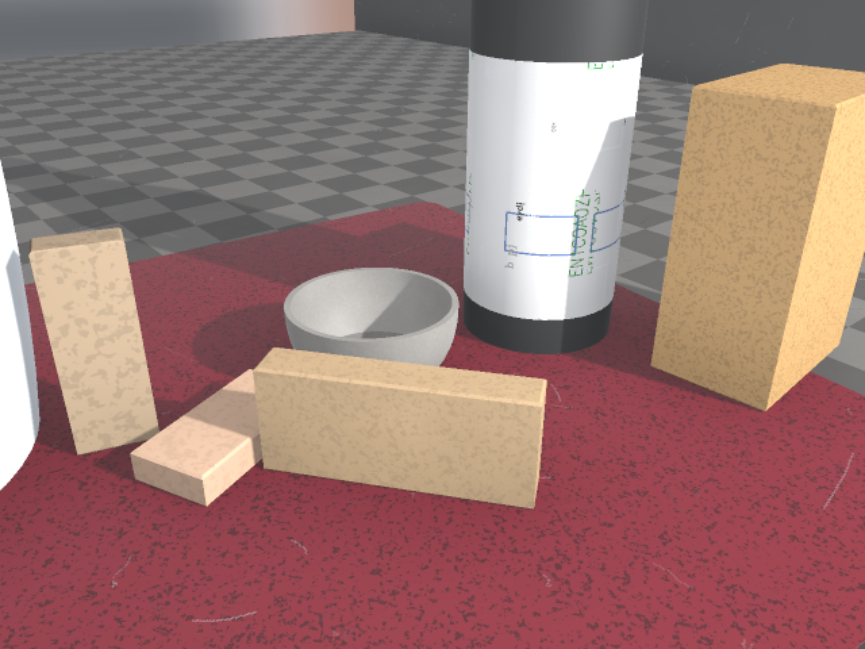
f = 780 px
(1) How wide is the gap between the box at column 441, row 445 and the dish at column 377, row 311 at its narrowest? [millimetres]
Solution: about 23 millimetres
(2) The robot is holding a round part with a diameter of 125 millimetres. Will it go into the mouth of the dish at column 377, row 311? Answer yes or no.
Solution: no
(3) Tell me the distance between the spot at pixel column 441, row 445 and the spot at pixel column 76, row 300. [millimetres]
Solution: about 113 millimetres
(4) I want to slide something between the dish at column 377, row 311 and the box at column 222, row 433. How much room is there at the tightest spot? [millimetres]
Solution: about 7 millimetres
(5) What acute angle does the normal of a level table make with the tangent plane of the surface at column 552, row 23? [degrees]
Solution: about 0°
